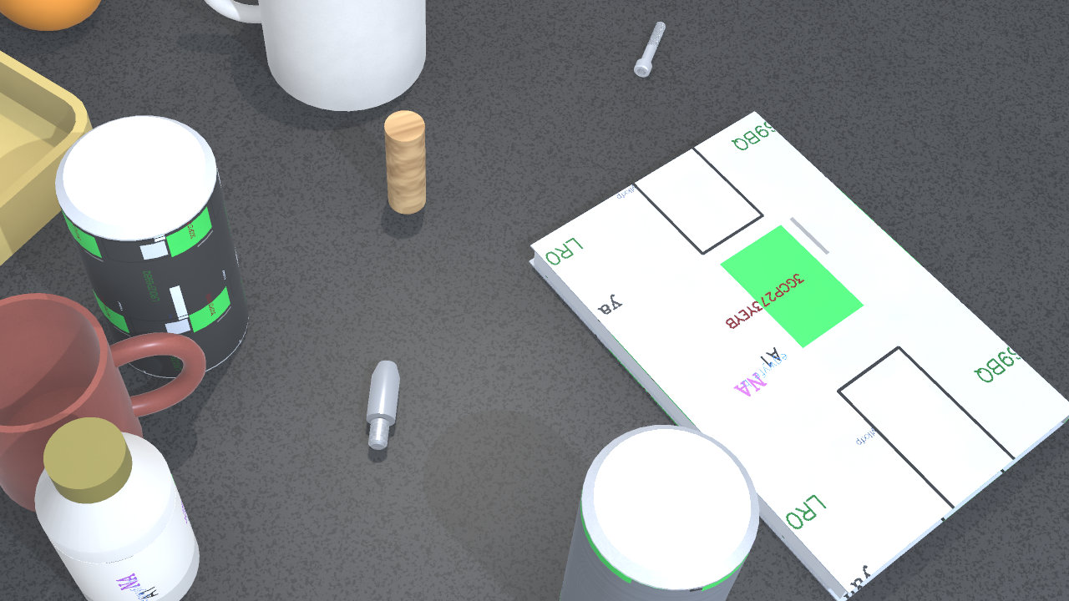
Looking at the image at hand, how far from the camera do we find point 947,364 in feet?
2.167

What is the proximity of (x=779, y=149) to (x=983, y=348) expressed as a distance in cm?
15.1

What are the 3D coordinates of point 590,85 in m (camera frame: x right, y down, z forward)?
(0.032, -0.122, 0.766)

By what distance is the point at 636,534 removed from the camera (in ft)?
1.597

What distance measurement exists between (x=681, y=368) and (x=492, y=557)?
129 mm

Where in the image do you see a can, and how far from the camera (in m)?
(661, 520), 0.490 m

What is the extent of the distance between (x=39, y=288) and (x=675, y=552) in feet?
1.194

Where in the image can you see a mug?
(62, 371)

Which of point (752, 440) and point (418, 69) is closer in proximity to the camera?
point (752, 440)

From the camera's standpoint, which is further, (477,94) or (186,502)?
(477,94)

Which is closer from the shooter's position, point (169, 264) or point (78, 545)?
point (78, 545)

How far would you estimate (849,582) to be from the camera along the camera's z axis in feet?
1.954

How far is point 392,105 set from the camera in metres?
0.749

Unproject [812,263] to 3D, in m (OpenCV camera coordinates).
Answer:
(0.142, -0.019, 0.689)

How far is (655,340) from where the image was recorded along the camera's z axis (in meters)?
0.658

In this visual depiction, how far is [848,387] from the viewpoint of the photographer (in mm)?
650

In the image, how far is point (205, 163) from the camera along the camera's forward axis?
56.7 centimetres

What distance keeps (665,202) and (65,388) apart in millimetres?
312

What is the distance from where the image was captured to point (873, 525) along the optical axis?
611 millimetres
